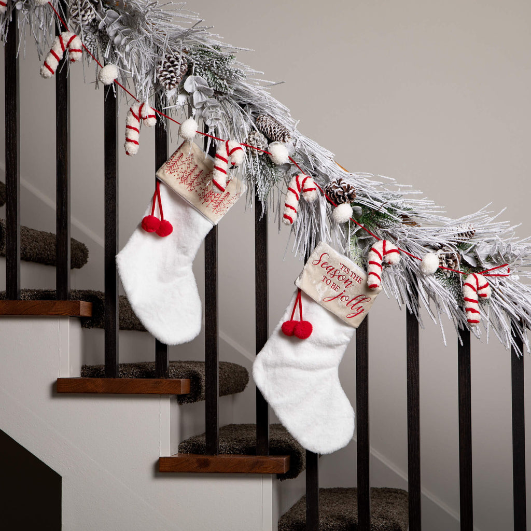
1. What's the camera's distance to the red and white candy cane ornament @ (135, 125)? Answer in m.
Depth: 1.97m.
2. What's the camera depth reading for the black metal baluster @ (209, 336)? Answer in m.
Roughly 2.05m from the viewpoint.
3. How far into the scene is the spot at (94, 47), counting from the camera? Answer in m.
Depth: 2.05m.
